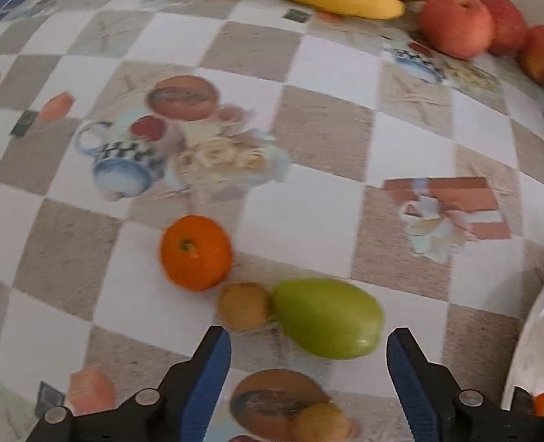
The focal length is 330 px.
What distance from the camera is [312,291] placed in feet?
0.472

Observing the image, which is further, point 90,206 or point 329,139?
point 329,139

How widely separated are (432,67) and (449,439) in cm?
28.8

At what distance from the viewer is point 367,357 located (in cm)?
16.4

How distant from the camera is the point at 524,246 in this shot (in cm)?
19.5

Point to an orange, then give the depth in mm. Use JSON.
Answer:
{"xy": [196, 251], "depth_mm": 149}

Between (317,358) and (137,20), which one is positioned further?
(137,20)

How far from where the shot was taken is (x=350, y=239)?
187mm

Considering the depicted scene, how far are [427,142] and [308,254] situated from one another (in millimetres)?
124

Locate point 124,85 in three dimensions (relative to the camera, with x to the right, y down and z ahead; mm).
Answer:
(-111, -101, 215)

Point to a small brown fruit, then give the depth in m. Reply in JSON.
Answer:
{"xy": [245, 306], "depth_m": 0.148}

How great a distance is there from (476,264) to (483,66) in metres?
0.226

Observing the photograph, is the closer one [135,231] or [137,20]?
[135,231]

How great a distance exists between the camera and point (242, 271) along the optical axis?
17.6 cm

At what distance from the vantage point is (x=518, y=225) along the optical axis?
201mm

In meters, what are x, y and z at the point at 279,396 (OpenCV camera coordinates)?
(0.002, 0.090, 0.154)

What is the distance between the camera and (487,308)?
0.178 meters

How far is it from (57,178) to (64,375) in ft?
0.402

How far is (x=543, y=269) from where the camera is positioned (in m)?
0.190

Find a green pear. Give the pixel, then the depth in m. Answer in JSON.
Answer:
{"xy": [327, 317], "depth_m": 0.137}
